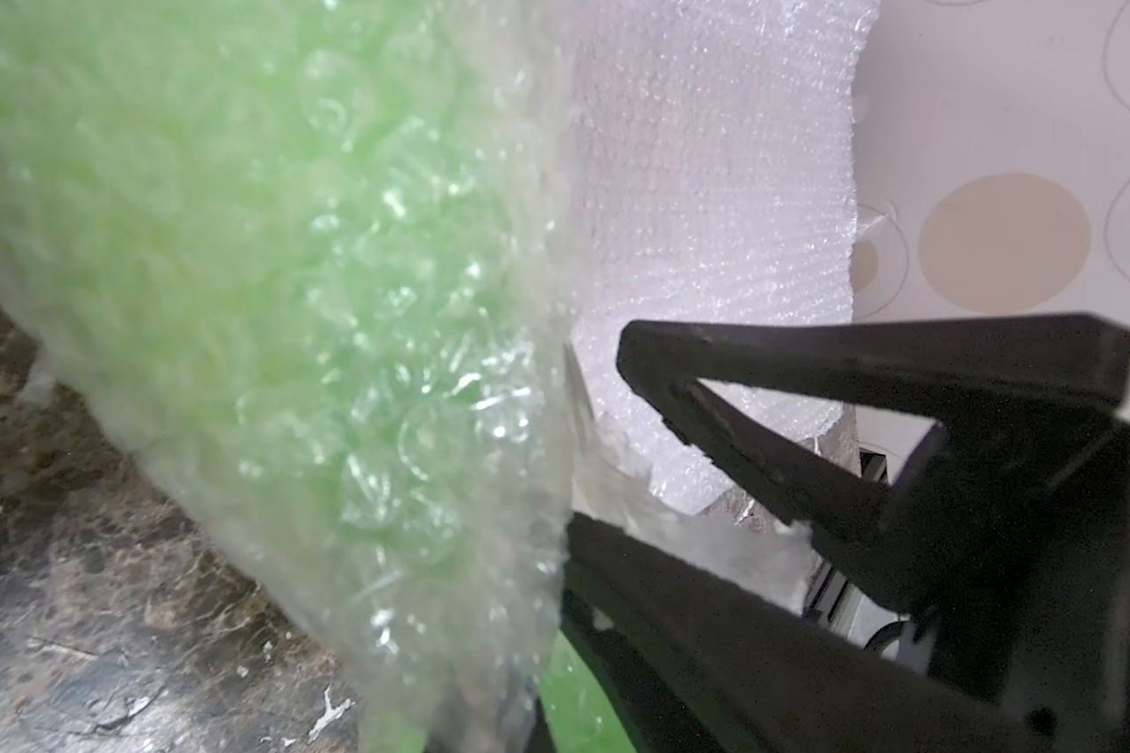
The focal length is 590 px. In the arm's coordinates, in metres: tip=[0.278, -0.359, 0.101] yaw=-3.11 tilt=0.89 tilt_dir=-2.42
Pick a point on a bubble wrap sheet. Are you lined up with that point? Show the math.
Bubble wrap sheet: at (740, 173)
Spot straight below the gripper: (484, 696)
Error right in the picture ≈ 0.280 m
Error up in the picture ≈ 0.167 m
Picture right, in the arm's axes = (cos(yaw), sin(yaw)) = (cos(-3.11), sin(-3.11)) = (-1.000, -0.032)
Picture up, in the arm's axes = (-sin(yaw), cos(yaw)) = (0.032, -1.000)
Move = error right × picture right + error up × picture up = 0.280 × (-1.000, -0.032) + 0.167 × (0.032, -1.000) = (-0.275, -0.176) m
New position = tip + move = (0.278, -0.359) + (-0.275, -0.176) = (0.003, -0.535) m
Length of the move = √((-0.275)² + (-0.176)²) = 0.326 m
Lined up (within 0.02 m)? 0.326 ≥ 0.02, so no
